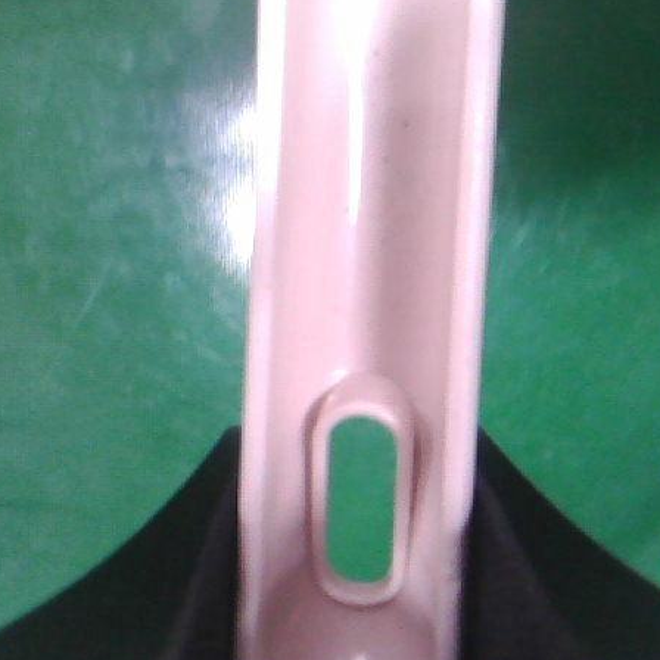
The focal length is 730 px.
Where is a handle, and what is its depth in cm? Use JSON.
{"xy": [370, 264], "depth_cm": 11.2}
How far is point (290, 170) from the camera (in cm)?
10.5
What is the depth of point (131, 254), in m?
0.219
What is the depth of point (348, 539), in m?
0.237
